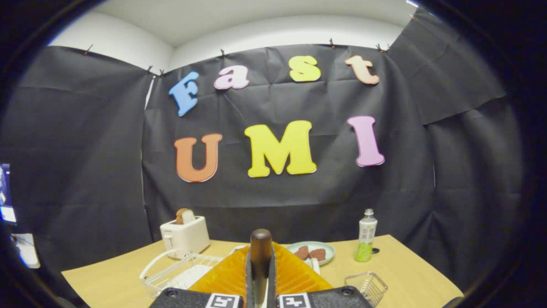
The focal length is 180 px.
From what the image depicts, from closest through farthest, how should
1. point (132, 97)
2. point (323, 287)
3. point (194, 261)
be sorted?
point (323, 287) < point (194, 261) < point (132, 97)

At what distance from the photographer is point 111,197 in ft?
2.24

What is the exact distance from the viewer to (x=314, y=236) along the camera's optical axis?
0.81 m

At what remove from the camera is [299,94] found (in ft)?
3.21

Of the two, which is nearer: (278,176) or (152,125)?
(278,176)

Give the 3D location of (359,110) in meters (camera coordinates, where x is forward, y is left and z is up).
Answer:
(0.914, -0.497, 0.297)

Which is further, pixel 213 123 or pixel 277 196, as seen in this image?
pixel 213 123

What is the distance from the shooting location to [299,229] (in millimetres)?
831

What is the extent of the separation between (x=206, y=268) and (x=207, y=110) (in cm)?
95.3

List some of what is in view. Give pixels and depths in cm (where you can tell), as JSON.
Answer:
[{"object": "boxy cream toaster", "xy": [185, 235], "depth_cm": 53.4}, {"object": "spoon", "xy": [261, 253], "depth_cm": 9.0}, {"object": "dish rack", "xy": [173, 272]}, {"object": "round pale green dish", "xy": [314, 246], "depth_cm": 62.7}, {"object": "table", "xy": [417, 281]}, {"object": "slim bottle", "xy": [366, 236], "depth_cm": 45.4}]

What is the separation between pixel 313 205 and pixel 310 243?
0.780 feet

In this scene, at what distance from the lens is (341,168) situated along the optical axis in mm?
869

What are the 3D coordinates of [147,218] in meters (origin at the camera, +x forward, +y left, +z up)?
(0.892, 0.844, -0.466)

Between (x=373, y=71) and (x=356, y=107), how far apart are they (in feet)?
1.29

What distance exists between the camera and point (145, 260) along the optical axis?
421mm

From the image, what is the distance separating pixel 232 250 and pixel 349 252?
0.49 meters

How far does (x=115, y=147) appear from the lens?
0.77 m

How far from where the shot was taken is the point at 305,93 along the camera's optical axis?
3.206ft
